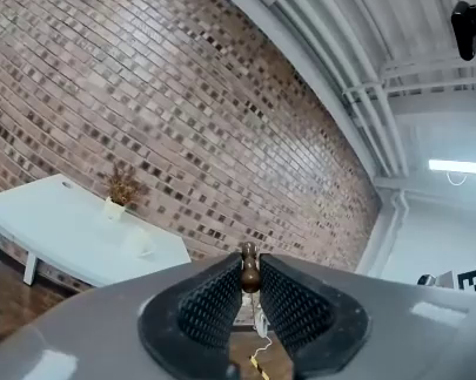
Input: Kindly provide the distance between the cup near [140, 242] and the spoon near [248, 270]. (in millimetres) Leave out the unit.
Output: 673
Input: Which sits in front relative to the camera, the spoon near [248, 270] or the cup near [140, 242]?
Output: spoon
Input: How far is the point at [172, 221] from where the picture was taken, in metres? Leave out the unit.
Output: 1.078
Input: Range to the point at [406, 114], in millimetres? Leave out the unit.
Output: 1365
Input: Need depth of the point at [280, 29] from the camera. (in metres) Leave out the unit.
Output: 1.143
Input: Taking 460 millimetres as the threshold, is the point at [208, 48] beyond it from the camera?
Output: yes
